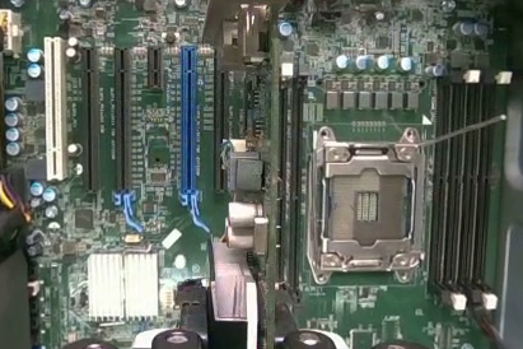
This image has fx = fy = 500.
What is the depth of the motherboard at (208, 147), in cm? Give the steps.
True size ≈ 31.8 cm
Edges: (6, 140), (498, 157)
Size in pixels = √((498 − 6)² + (157 − 140)²) = 492 px
Distance = focal length × true size / size in pixels = 500 × 31.8 / 492 = 32.3 cm
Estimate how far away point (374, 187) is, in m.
0.32
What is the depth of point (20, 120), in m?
0.31
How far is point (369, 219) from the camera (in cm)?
32.5
